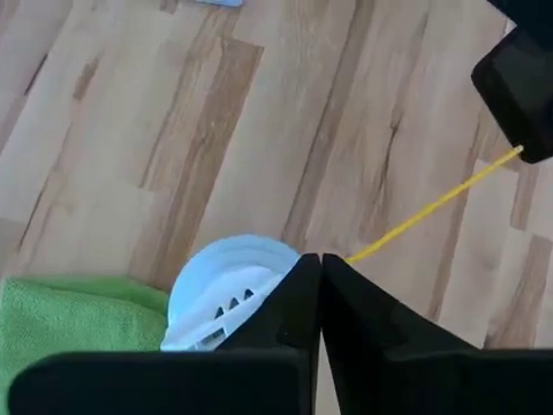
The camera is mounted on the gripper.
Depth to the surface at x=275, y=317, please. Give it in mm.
67
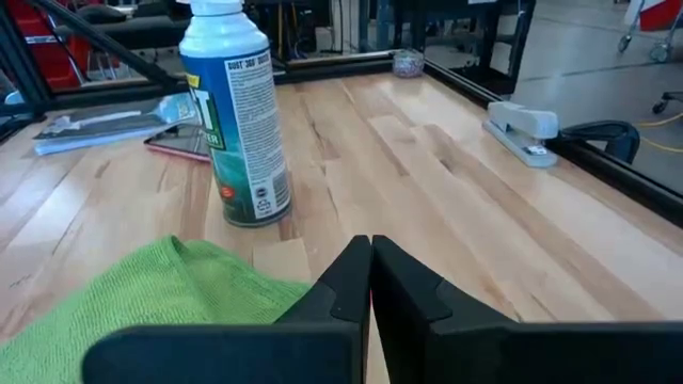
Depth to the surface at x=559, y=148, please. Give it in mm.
399
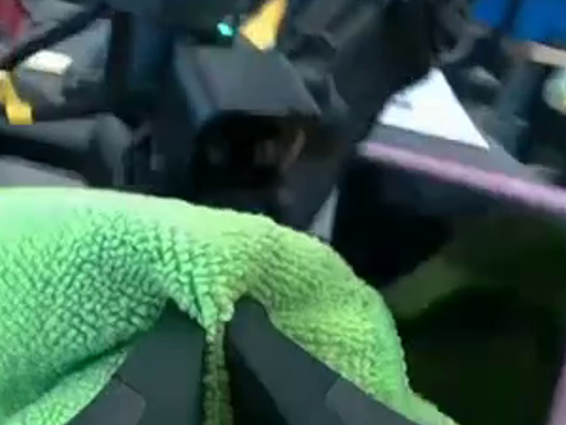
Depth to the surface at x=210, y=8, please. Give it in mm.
250
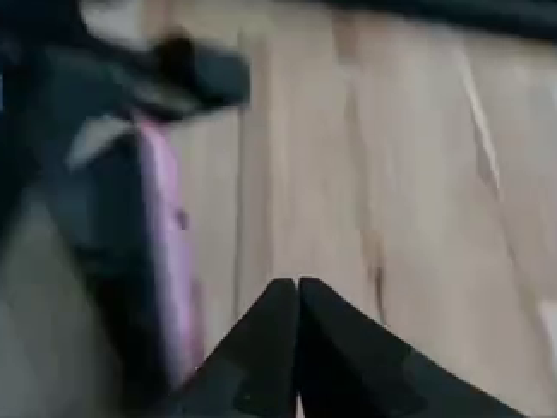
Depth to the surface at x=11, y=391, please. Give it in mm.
195
